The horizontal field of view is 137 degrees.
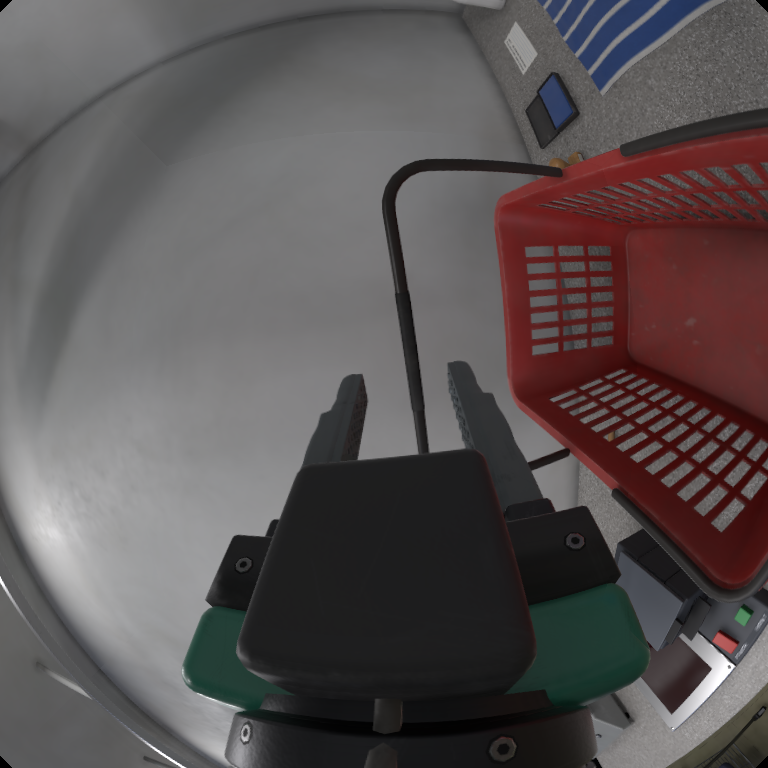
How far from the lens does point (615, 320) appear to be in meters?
0.42

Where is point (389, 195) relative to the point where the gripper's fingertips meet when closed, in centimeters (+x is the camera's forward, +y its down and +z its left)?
(3.5, -13.3, 0.8)

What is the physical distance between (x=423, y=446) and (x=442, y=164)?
0.751 feet

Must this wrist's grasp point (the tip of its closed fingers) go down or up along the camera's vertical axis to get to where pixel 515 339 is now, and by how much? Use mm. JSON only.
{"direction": "up", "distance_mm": 63}

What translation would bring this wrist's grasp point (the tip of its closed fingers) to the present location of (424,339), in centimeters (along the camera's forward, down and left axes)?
(40.9, -8.0, -6.2)

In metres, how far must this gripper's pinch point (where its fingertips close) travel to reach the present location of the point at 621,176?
0.25

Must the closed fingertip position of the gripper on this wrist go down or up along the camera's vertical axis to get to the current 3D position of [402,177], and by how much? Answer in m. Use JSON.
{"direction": "up", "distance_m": 0.148}

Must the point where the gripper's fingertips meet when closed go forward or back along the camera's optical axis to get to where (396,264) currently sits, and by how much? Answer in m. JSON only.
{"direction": "forward", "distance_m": 0.051}

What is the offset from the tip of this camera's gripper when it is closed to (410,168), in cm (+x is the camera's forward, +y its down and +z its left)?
(3.0, -15.6, -0.7)

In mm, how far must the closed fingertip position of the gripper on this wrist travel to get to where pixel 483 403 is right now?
56

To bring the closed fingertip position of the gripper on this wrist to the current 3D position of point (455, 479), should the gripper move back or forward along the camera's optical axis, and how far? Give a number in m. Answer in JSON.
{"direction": "back", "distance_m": 0.125}

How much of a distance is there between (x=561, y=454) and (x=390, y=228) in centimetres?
28.3

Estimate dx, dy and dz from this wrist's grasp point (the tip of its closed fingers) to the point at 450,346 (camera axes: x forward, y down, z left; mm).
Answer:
(414, -68, -111)

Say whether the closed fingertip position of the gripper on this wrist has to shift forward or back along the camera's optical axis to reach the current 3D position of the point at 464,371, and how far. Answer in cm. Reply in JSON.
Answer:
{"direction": "back", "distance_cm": 2.1}

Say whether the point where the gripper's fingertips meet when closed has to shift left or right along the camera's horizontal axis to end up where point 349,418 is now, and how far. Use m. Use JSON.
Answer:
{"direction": "left", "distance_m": 0.026}

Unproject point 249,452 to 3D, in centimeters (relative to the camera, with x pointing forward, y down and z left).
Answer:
(57.8, 13.3, 26.1)

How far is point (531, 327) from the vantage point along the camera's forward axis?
1.404 ft

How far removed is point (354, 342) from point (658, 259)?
0.52 metres

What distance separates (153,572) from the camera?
1.957 feet

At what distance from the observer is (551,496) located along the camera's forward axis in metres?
0.64
